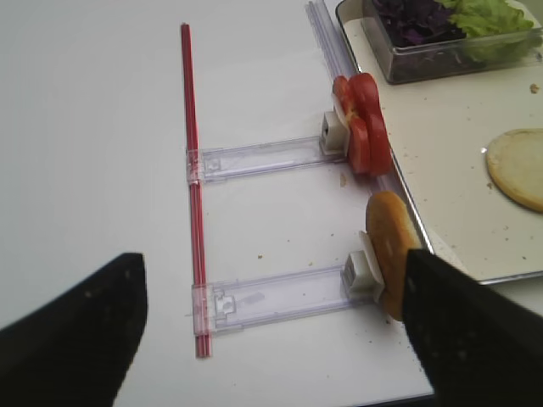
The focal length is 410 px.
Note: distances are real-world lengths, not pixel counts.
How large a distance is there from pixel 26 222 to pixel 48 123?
0.112 metres

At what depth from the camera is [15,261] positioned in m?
0.340

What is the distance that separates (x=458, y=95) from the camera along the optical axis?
0.425 metres

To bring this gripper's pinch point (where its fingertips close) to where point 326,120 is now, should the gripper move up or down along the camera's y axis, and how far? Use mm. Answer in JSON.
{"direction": "up", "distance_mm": 84}

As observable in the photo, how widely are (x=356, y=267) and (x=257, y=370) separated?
0.100 meters

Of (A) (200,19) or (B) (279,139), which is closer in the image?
(B) (279,139)

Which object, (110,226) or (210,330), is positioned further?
(110,226)

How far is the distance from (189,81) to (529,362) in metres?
0.425

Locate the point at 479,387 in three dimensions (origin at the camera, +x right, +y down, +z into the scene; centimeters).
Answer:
(3.9, 3.8, 7.9)

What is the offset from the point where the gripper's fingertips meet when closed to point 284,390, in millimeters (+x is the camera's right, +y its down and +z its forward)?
(7, 112, 163)

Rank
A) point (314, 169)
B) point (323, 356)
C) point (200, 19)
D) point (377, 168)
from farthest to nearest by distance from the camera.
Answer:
point (200, 19) > point (314, 169) > point (377, 168) > point (323, 356)

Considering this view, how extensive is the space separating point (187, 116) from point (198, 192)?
0.307 feet

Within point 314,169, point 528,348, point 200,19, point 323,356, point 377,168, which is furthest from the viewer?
point 200,19

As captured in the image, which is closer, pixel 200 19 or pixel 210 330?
pixel 210 330

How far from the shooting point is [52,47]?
18.92 inches

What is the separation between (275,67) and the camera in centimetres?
46.2

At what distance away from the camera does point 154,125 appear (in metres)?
0.415

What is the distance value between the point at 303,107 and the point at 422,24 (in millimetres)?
152

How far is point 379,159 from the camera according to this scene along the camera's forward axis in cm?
33.6

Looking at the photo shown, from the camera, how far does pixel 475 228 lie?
34.5 cm

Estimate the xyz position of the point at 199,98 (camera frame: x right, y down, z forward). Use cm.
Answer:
(-7.6, -8.9, 43.4)

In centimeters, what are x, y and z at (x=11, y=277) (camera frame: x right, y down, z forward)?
(-20.8, 7.4, 33.3)

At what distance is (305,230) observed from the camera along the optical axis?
0.351 m

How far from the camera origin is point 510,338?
0.073 metres

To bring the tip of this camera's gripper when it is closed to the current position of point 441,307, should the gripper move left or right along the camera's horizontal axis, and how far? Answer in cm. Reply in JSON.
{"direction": "right", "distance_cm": 3.5}

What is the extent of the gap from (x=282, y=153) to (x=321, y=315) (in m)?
0.156

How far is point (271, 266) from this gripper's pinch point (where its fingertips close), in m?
0.216
